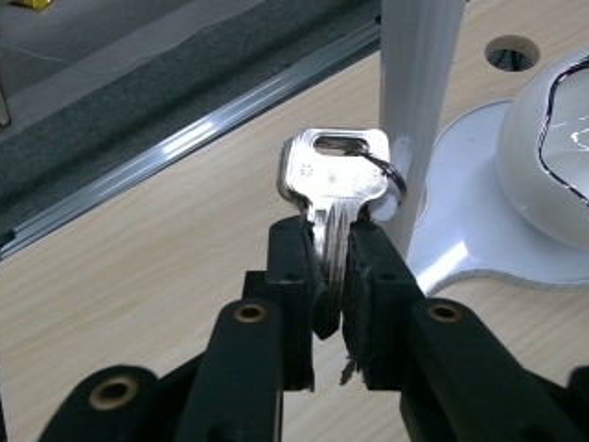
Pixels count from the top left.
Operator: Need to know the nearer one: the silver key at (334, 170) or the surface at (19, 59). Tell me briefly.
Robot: It's the silver key at (334, 170).
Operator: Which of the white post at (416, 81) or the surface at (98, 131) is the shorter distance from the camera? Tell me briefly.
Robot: The white post at (416, 81), I think.
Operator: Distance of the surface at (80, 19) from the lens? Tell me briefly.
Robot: Roughly 65.7 inches.
